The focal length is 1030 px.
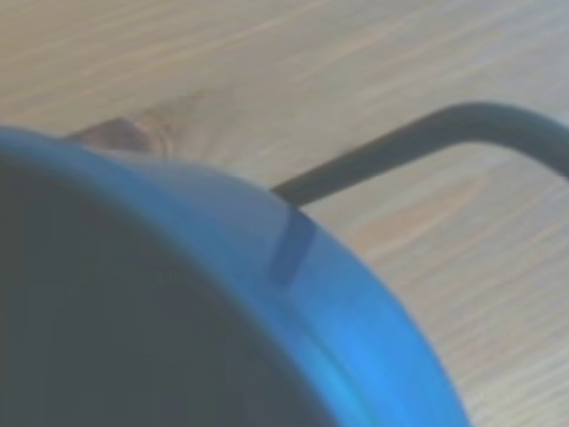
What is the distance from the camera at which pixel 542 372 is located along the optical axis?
0.27 metres

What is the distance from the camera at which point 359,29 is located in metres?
0.28

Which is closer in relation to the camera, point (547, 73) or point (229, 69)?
point (229, 69)

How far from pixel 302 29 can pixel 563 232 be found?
86 mm

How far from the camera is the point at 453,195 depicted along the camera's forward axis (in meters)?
0.27

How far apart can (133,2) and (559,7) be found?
12.6 cm

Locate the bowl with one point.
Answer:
[71, 370]

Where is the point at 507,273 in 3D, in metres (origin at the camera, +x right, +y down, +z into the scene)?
(0.056, 0.015, 0.270)

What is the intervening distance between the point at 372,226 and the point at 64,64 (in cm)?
8.6

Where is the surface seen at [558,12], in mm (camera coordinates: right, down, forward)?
(78, -58, 303)

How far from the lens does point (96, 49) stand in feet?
0.81

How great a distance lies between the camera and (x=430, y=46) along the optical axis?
0.931 ft

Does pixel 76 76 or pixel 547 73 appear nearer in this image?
pixel 76 76

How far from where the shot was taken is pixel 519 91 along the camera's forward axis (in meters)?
0.29

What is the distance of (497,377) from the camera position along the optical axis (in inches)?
10.22

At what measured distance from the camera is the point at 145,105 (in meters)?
0.25

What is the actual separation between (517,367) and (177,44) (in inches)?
4.53
